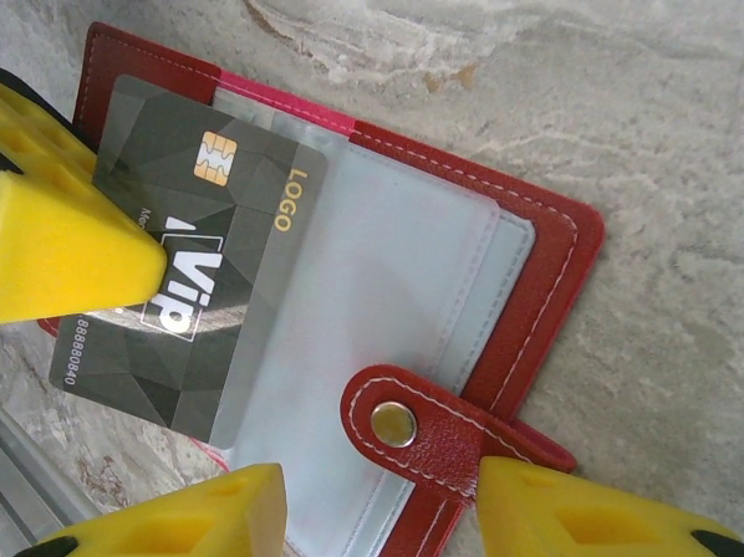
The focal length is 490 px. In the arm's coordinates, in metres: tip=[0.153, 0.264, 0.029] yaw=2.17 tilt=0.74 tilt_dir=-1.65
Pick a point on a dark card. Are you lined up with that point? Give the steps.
Dark card: pixel (189, 292)
Going straight down, the gripper lands at: (397, 474)
Error right in the image: about -0.055 m
Error up in the image: about 0.038 m
Image right, in the arm's axes = (cos(yaw), sin(yaw)) = (cos(2.17), sin(2.17)) = (-0.564, 0.826)
Image up, in the arm's axes = (-sin(yaw), cos(yaw)) = (-0.826, -0.564)
Move = error right * image right + error up * image up = -0.055 * (-0.564, 0.826) + 0.038 * (-0.826, -0.564) = (0.000, -0.067) m
New position = tip + move = (0.153, 0.264) + (0.000, -0.067) = (0.153, 0.197) m
Length of the move = sqrt(0.000^2 + (-0.067)^2) = 0.067 m
Lined up (within 0.02 m)? 0.067 >= 0.02, so no
